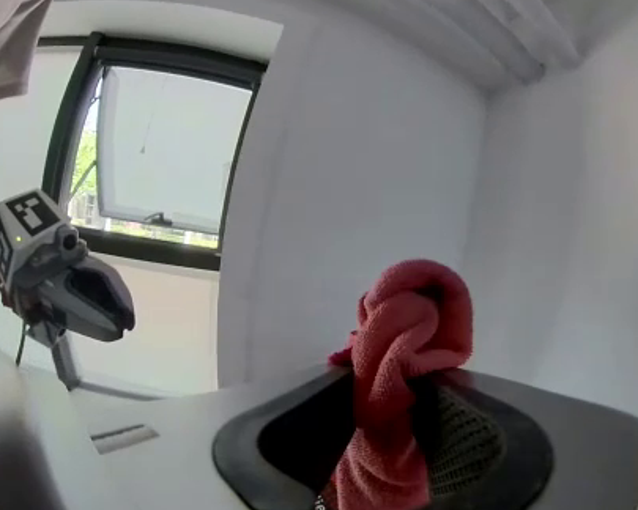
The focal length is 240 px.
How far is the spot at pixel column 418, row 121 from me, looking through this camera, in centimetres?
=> 82.0 cm.
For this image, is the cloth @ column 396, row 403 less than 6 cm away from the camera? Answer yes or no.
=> No.
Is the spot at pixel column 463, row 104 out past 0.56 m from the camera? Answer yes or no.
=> Yes.
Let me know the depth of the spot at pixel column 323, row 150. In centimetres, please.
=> 78.1 cm.
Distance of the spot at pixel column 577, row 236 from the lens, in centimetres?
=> 46.0 cm.
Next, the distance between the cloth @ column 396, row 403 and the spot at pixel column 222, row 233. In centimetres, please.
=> 108.5 cm.
